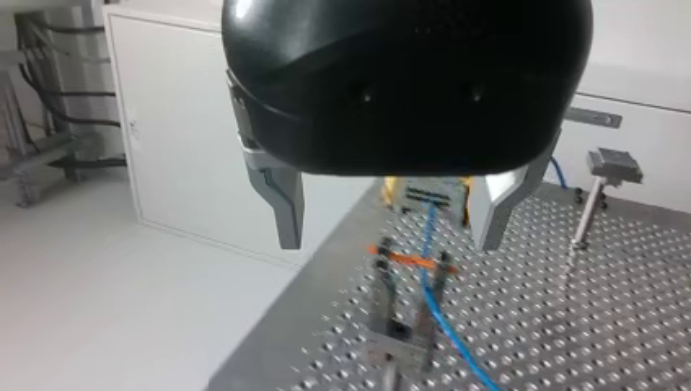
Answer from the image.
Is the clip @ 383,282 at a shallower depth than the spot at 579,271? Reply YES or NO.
YES
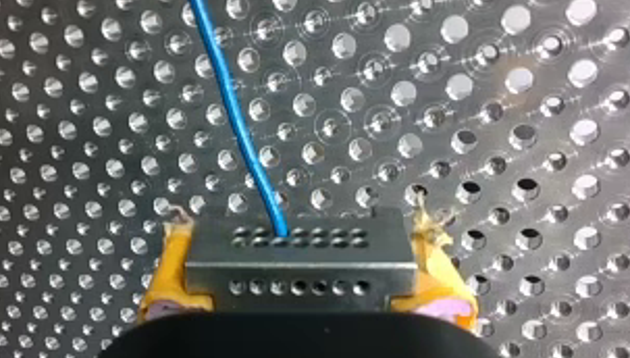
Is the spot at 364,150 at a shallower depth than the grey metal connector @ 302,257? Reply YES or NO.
NO
